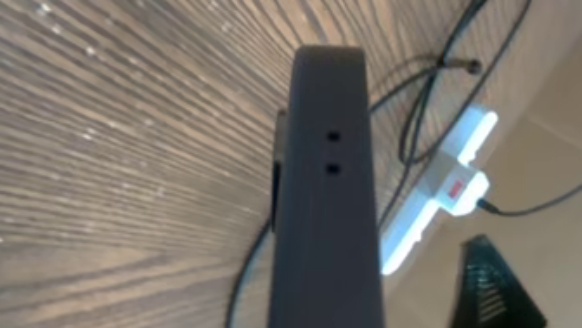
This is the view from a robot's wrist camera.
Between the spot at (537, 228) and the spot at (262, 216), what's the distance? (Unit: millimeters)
Estimated: 747 mm.

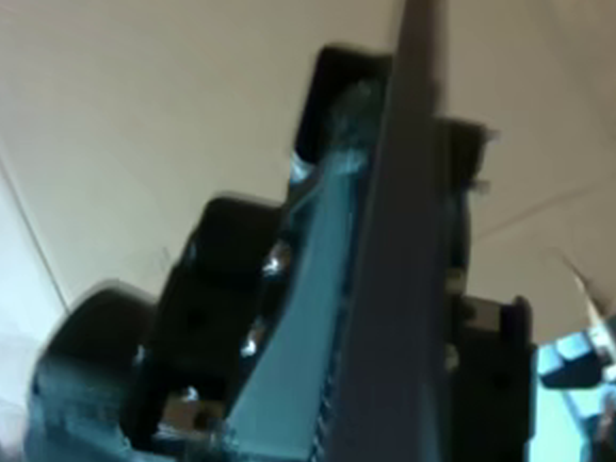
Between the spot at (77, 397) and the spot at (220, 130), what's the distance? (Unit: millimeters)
Estimated: 605 mm.

